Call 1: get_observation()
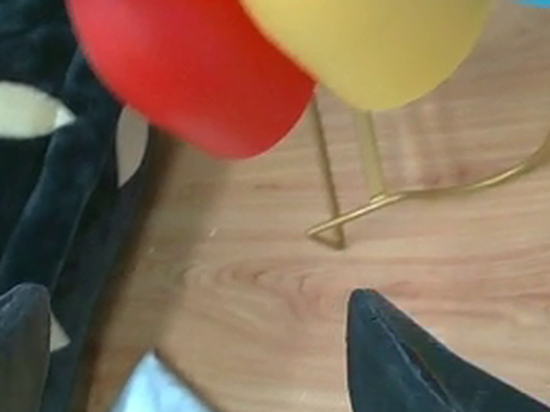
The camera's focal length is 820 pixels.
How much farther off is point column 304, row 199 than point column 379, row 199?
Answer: 8.6 centimetres.
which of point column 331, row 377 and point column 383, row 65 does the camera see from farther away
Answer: Point column 331, row 377.
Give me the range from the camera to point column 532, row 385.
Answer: 45.8 centimetres.
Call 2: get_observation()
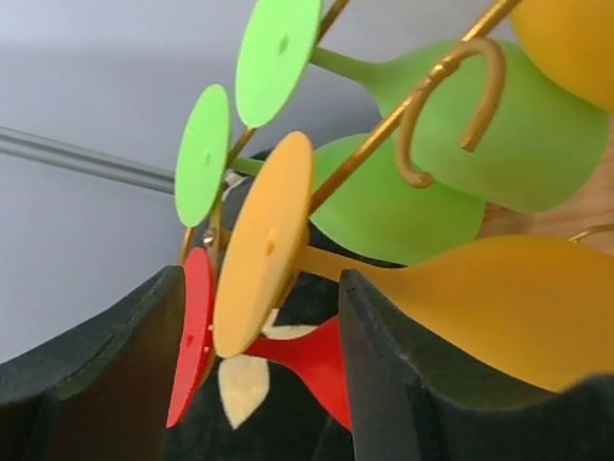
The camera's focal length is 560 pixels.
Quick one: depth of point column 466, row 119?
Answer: 24.9 centimetres.
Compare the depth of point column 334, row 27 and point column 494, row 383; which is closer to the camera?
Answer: Point column 494, row 383.
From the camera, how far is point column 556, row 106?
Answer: 25.3 centimetres.
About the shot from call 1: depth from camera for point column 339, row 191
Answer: 56.8 centimetres.
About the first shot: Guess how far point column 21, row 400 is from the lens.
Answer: 12.8 centimetres.
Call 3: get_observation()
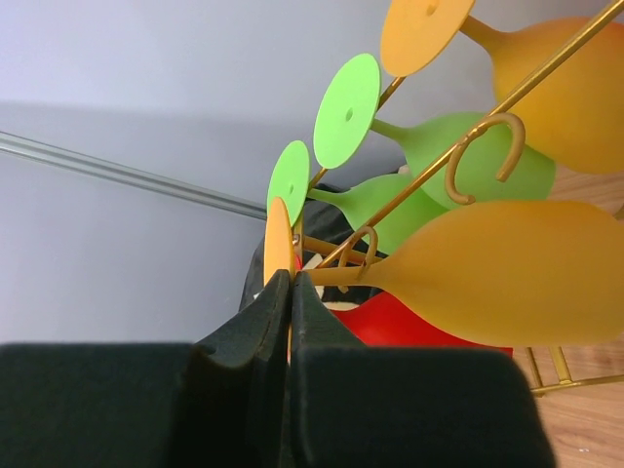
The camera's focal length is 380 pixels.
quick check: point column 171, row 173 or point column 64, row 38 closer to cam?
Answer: Point column 64, row 38.
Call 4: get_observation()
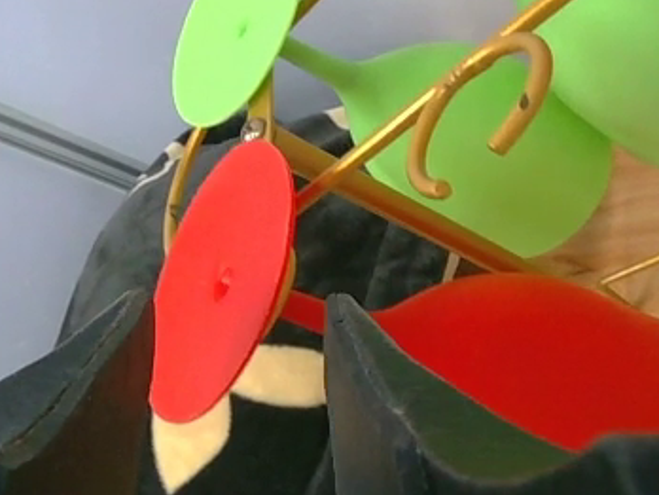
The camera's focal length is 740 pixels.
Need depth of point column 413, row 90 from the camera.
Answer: 27.4 centimetres.
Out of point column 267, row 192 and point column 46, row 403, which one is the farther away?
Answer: Point column 267, row 192.
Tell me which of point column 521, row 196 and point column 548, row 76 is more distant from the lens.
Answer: Point column 521, row 196.
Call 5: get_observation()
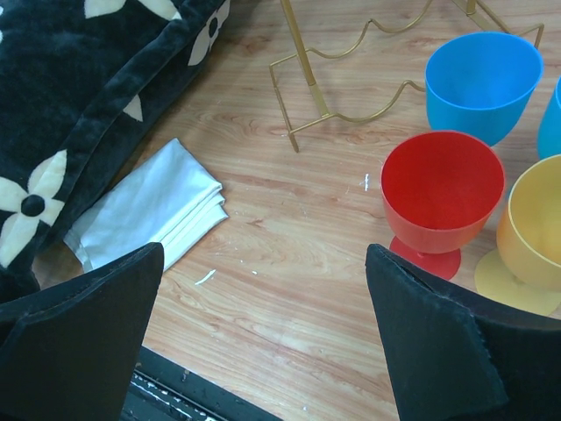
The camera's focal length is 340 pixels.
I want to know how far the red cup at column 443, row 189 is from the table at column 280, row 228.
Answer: 21.5 centimetres.
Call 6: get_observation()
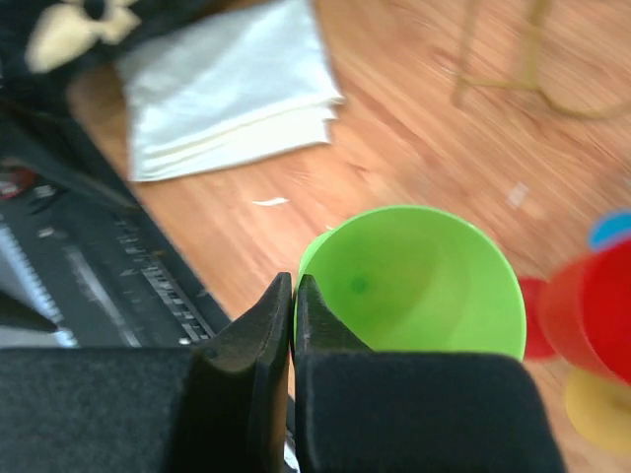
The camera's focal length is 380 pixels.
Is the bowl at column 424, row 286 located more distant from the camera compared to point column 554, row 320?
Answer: No.
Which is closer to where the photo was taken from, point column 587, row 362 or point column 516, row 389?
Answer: Point column 516, row 389.
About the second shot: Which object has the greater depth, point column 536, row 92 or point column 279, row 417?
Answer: Point column 279, row 417.
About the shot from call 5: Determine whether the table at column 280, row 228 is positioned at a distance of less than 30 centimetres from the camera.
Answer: No.
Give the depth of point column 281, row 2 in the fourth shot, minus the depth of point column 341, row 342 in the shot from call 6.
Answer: 14.2 centimetres.
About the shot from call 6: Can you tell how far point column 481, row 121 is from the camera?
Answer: 39.7 centimetres.
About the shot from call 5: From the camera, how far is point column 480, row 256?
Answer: 36.2 centimetres.
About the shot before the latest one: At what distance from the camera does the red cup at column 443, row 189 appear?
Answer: 30.4 centimetres.
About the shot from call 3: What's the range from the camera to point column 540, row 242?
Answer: 14.3 centimetres.
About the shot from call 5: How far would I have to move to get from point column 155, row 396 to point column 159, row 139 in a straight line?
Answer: 42.0 centimetres.
